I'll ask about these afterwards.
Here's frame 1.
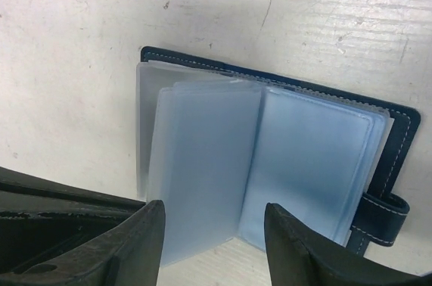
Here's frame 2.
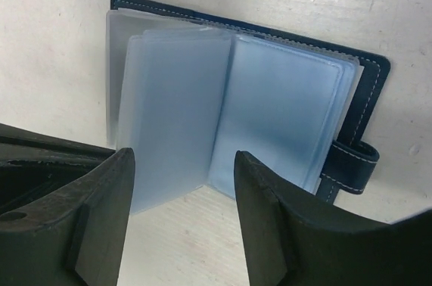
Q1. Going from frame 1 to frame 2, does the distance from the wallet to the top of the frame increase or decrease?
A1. decrease

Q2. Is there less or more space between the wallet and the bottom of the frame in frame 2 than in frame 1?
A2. more

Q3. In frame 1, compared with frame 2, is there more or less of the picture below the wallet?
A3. less

